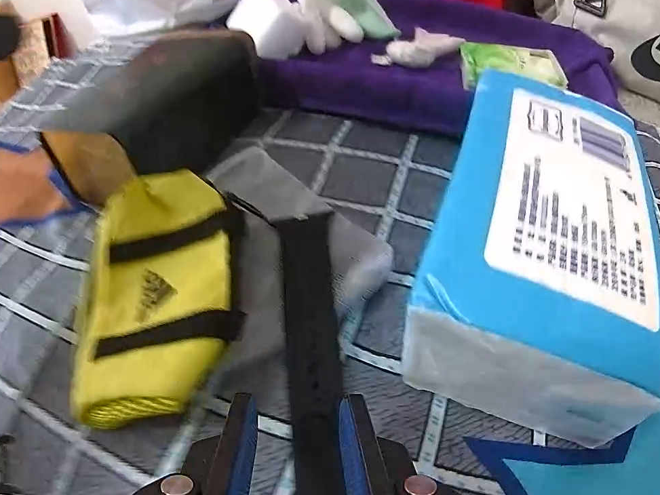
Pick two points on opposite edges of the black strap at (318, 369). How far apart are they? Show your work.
Real span ≈ 2.0 cm
Edges: (288, 372), (341, 368)
Span in the image = sqrt((341 - 288)^2 + (372 - 368)^2) = 53 px
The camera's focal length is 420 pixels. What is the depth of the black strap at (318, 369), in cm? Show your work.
Depth = focal length * real span / span in the image = 420 * 2.0 / 53 = 15.8 cm
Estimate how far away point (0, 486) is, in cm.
13.8
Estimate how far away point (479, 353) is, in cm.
11.1
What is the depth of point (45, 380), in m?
0.165
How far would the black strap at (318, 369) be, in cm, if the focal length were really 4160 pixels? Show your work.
Depth = focal length * real span / span in the image = 4160 * 2.0 / 53 = 157.0 cm
